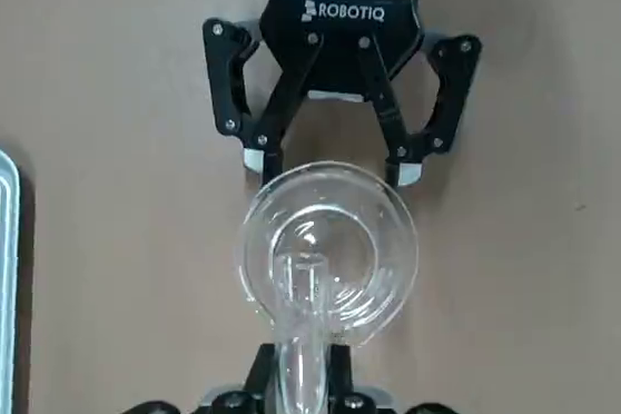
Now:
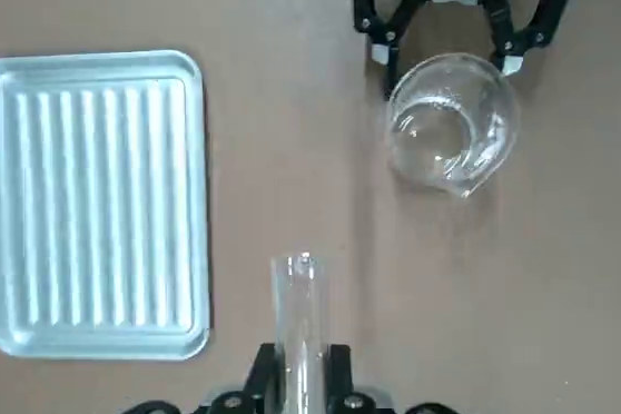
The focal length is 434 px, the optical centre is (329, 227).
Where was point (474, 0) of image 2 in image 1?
[358, 97]
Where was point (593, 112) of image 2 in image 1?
[513, 222]
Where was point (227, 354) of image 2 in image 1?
out of view
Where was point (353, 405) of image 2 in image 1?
on the gripper
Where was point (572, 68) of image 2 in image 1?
[485, 171]
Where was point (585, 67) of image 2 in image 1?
[499, 170]
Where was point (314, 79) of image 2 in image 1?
[175, 181]
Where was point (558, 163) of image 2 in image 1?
[477, 282]
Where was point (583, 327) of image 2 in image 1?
out of view
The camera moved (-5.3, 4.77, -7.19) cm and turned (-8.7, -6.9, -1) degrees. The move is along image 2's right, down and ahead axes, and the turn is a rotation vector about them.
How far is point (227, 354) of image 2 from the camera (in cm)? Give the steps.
Match in image 1: out of view, so can't triangulate
Depth: about 37.3 cm
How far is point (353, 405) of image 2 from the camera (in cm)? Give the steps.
Match in image 1: it moves with the camera, so can't triangulate
Depth: about 10.6 cm
